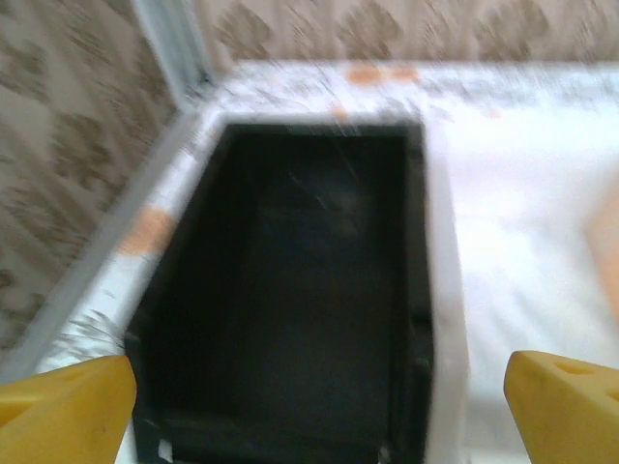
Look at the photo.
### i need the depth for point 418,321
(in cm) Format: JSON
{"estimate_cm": 14}

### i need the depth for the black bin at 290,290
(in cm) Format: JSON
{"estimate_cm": 24}

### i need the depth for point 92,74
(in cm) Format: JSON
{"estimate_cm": 34}

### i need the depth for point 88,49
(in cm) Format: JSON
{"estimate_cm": 33}

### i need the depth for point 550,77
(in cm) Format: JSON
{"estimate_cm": 35}

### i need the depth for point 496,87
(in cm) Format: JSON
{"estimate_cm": 35}

